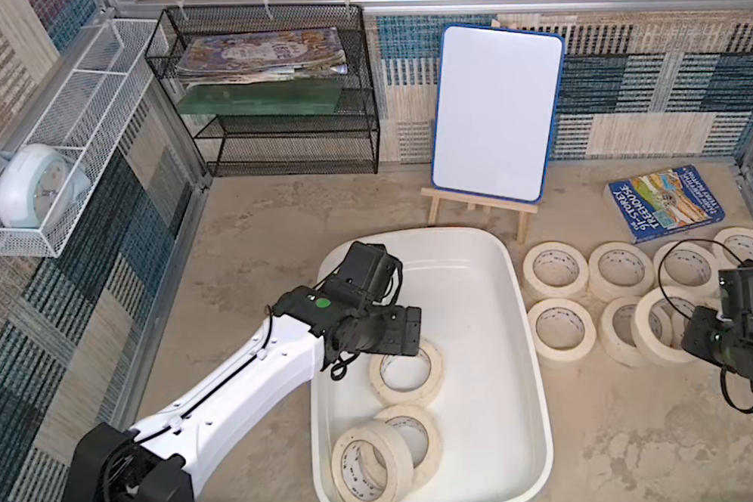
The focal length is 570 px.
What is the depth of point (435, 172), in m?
1.073
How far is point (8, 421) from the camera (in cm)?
73.3
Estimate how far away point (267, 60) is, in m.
0.834
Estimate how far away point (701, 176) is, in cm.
119.1
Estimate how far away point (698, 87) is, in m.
1.141
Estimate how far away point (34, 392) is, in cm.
77.7
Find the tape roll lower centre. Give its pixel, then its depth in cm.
(427, 469), 81.2 cm
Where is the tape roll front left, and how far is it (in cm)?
(373, 473), 80.4 cm
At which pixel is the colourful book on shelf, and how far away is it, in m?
(292, 51), 0.876 m
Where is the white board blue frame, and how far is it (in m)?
(497, 92), 0.996 m
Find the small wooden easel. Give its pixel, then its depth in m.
(524, 210), 1.067 m
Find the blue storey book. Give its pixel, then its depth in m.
(655, 205), 1.133 m
